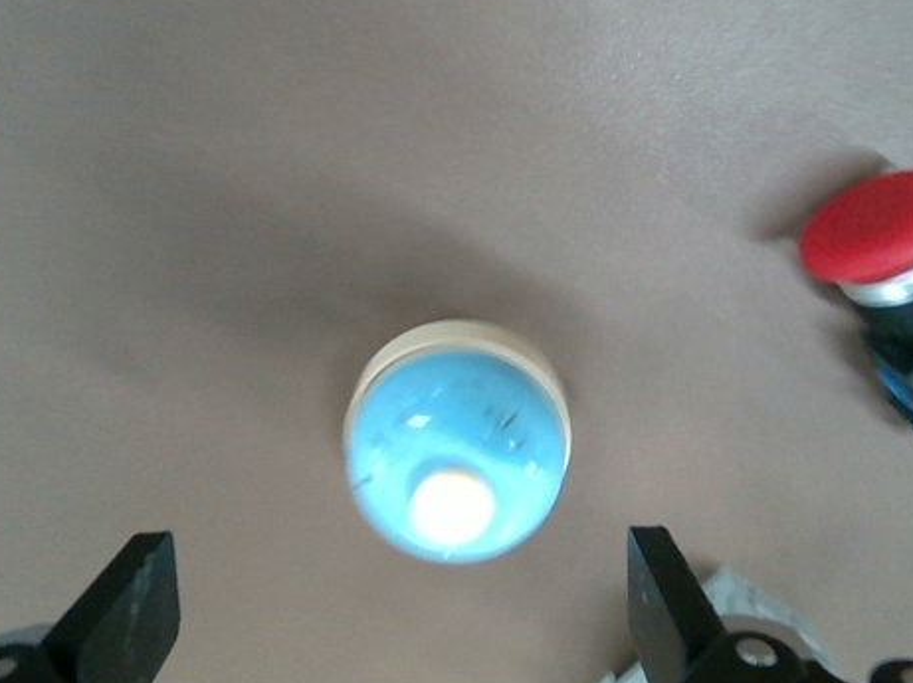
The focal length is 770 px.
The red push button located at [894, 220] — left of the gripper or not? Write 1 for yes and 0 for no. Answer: 0
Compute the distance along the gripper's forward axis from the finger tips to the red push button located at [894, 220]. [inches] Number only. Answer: 0.8
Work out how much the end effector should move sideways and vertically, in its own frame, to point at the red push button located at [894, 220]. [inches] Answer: right: 4.5 / up: 2.7
